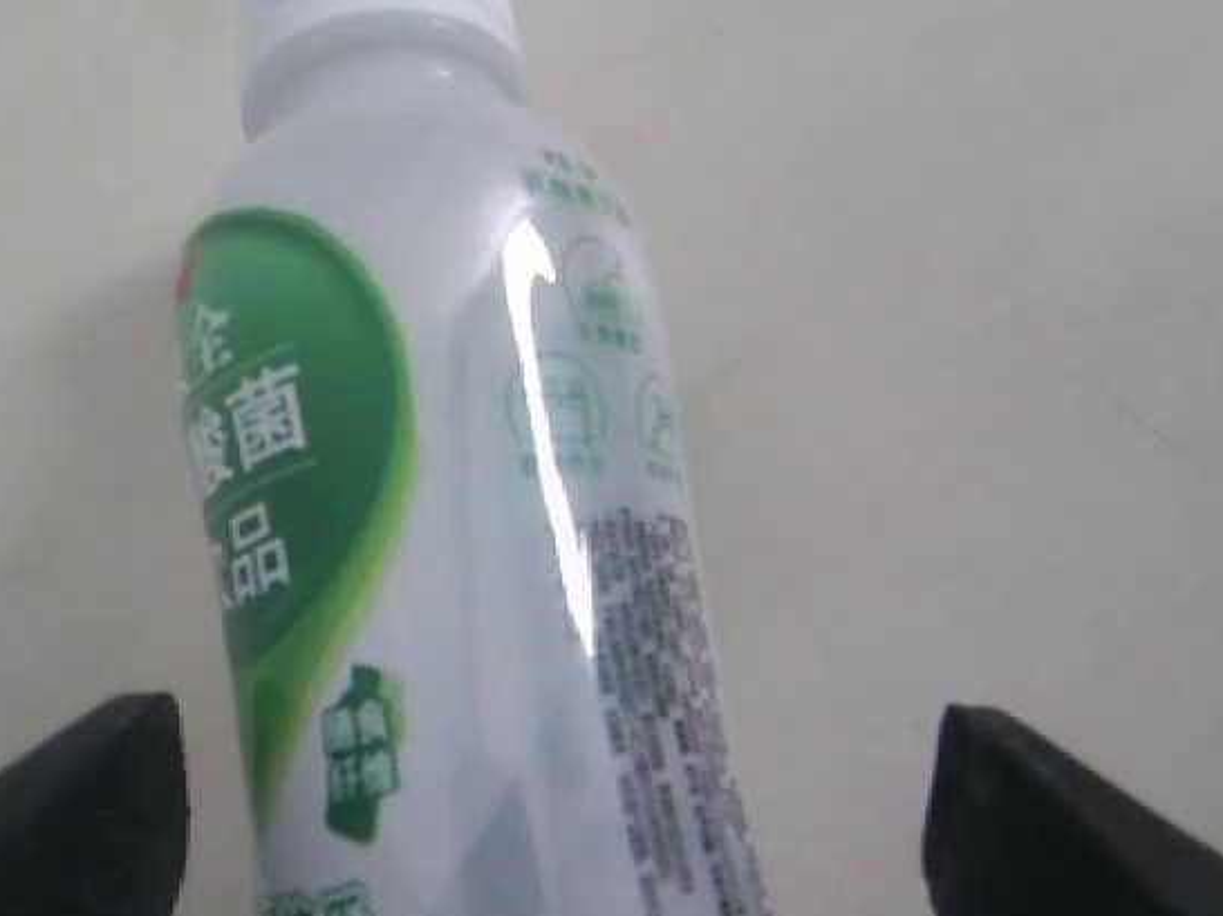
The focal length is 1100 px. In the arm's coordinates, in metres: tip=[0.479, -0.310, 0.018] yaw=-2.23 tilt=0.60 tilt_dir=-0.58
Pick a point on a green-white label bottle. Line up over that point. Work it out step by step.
Green-white label bottle: at (451, 561)
Going straight down, the gripper lands at: (573, 781)
Offset right in the image ~ -0.012 m
Offset up in the image ~ 0.021 m
Image right, in the arm's axes = (cos(yaw), sin(yaw)) = (cos(-2.23), sin(-2.23)) = (-0.612, -0.790)
Image up, in the arm's axes = (-sin(yaw), cos(yaw)) = (0.790, -0.612)
Move = offset right * image right + offset up * image up = -0.012 * (-0.612, -0.790) + 0.021 * (0.790, -0.612) = (0.024, -0.003) m
Target = tip + move = (0.479, -0.310) + (0.024, -0.003) = (0.503, -0.313) m
Distance to move = sqrt(0.024**2 + (-0.003)**2) = 0.024 m
Lined up before the move (within 0.02 m)? 0.024 >= 0.02, so no
